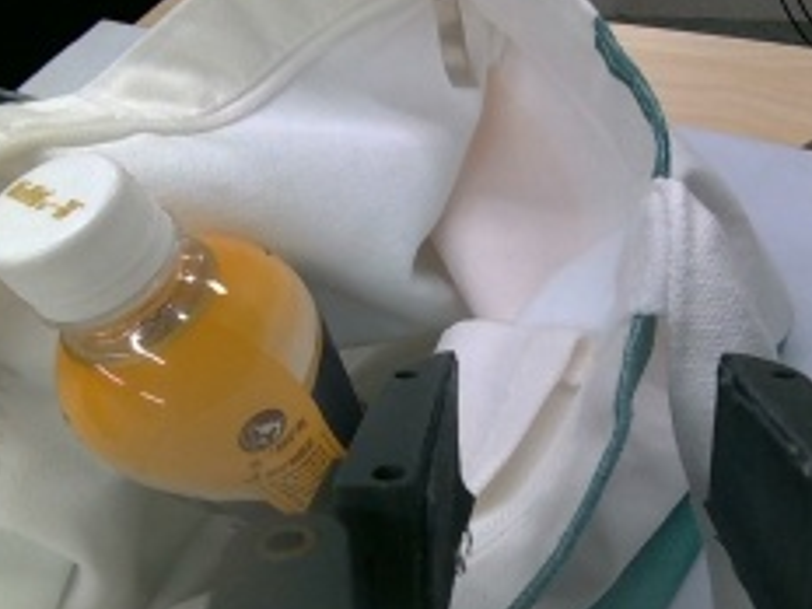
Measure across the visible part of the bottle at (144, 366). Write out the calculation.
Physical size ≈ 5.6 cm
Endpoints: (95, 453), (222, 231)
Size in the image = √((222 - 95)² + (453 - 231)²) = 256 px
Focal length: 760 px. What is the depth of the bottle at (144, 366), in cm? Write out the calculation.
Depth = focal length · physical size / size in the image = 760 · 5.6 / 256 = 16.6 cm
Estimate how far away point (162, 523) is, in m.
0.230
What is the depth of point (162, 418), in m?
0.156
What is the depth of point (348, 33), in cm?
20.4
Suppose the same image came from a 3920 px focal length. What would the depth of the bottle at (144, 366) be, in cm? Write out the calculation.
Depth = focal length · physical size / size in the image = 3920 · 5.6 / 256 = 85.8 cm
